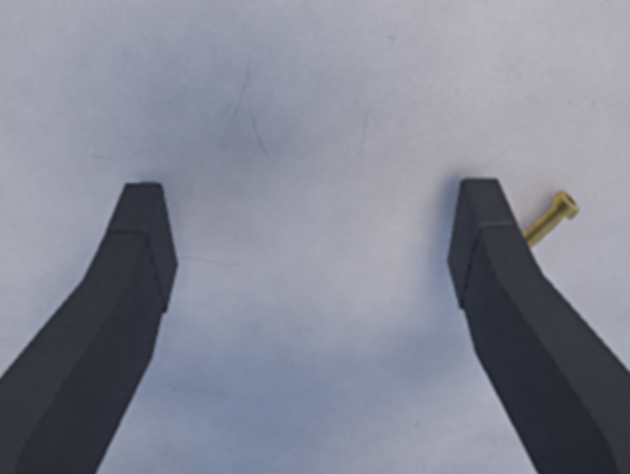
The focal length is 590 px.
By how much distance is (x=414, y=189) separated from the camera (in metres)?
0.142

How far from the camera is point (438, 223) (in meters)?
0.149

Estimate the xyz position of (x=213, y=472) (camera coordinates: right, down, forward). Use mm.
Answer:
(-43, 104, 242)

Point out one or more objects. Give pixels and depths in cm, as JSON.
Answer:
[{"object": "bolt", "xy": [550, 217], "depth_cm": 14.1}]

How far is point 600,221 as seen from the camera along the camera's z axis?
0.491 ft

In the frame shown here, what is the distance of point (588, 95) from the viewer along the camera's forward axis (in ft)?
0.408

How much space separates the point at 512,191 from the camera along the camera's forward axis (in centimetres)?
14.3

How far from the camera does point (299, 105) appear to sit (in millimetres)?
127

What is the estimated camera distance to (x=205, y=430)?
217 mm

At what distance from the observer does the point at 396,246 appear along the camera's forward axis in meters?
0.154

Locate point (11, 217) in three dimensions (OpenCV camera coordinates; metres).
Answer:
(-0.085, -0.003, 0.149)
